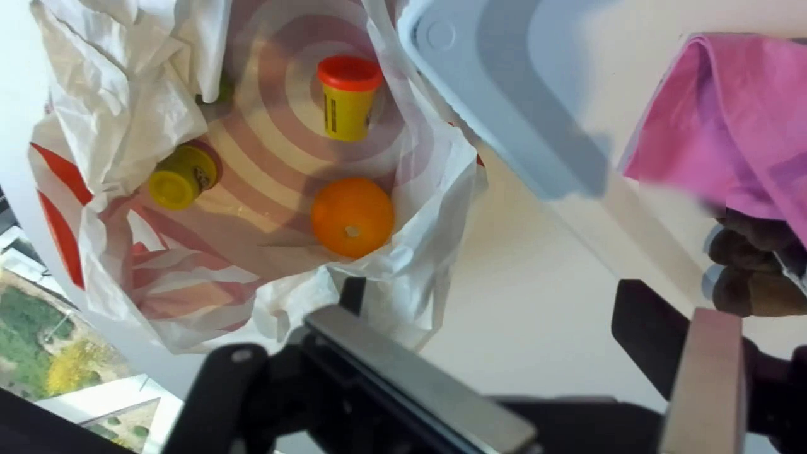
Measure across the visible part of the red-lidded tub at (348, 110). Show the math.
Physical size ≈ 6.9 cm
Opposite edges: (350, 55), (350, 142)
Size in the image = 142 - 55 = 87 px
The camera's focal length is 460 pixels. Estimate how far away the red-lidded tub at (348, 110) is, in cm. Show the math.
Distance from the camera = focal length * physical size / size in the image = 460 * 6.9 / 87 = 36.5 cm
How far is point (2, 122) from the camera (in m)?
0.42
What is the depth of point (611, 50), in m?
0.23
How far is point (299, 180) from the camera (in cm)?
45.2
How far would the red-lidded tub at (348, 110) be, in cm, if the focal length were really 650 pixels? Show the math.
Distance from the camera = focal length * physical size / size in the image = 650 * 6.9 / 87 = 51.6 cm
